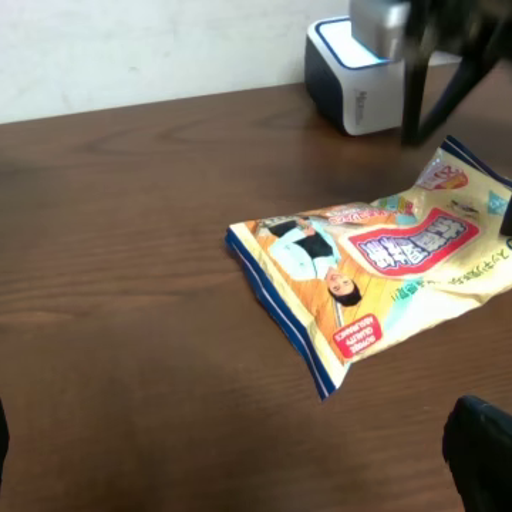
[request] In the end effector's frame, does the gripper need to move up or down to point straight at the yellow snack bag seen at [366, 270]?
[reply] down
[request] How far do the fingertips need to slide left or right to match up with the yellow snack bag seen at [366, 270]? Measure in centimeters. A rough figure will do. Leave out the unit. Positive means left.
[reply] -9
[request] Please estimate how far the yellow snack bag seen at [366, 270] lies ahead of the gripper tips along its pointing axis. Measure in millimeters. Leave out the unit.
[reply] 194
